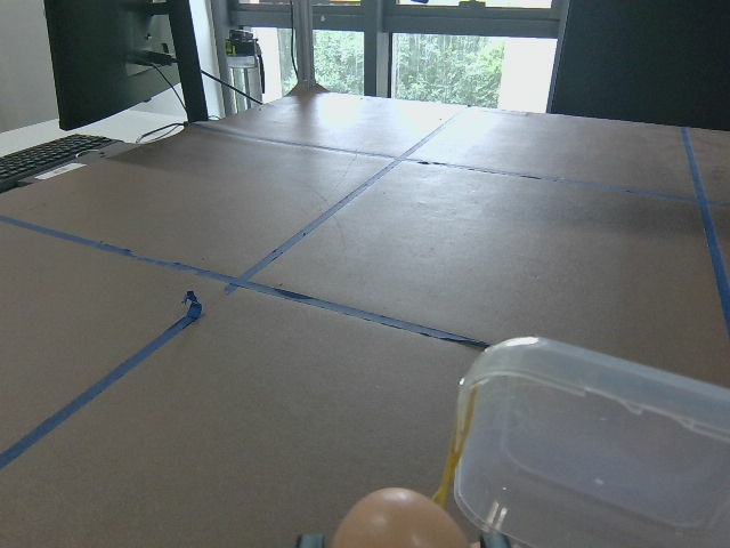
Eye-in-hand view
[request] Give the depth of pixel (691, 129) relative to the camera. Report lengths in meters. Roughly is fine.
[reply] Around 0.97 meters
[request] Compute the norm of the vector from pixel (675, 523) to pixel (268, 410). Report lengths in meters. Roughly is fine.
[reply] Around 0.24 meters
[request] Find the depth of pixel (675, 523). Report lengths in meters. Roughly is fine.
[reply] Around 0.27 meters
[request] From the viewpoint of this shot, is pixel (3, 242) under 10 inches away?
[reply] No
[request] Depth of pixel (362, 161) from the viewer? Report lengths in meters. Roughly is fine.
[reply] Around 0.80 meters
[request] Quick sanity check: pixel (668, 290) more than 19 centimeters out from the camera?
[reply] Yes
